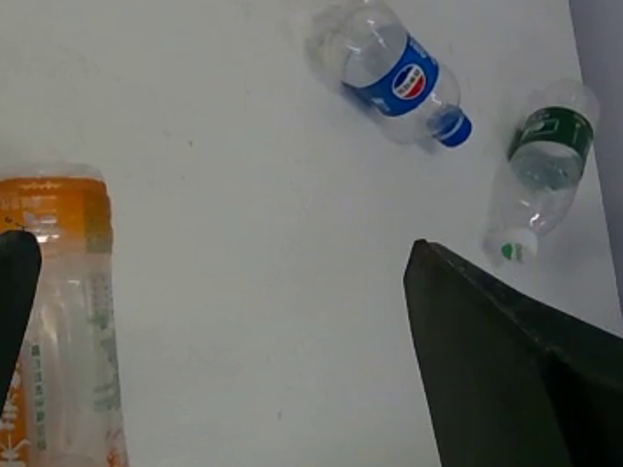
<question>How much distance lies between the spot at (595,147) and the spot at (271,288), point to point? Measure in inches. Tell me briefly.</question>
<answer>23.7 inches or so.</answer>
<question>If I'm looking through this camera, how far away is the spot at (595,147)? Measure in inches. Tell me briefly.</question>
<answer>Maybe 35.1 inches.</answer>
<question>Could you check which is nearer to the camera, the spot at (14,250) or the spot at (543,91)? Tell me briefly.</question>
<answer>The spot at (14,250), by the look of it.</answer>
